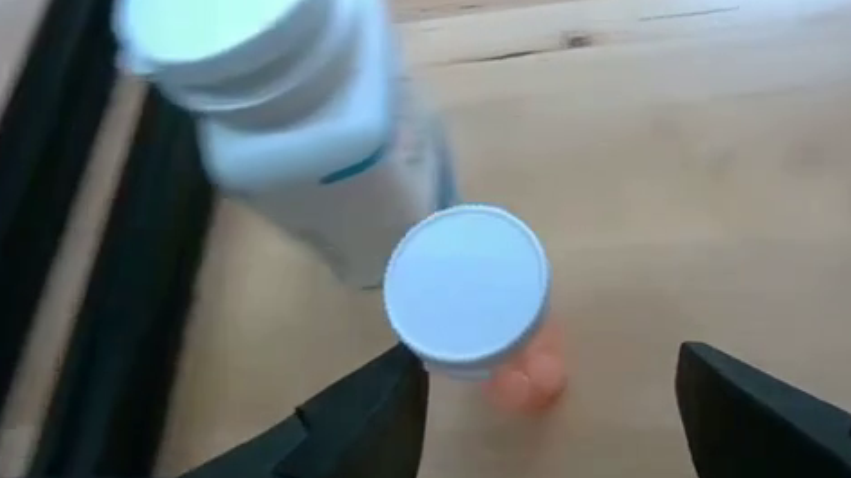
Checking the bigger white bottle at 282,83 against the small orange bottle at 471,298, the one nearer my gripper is the small orange bottle.
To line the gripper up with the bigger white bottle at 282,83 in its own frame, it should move 0.049 m left and 0.051 m up.
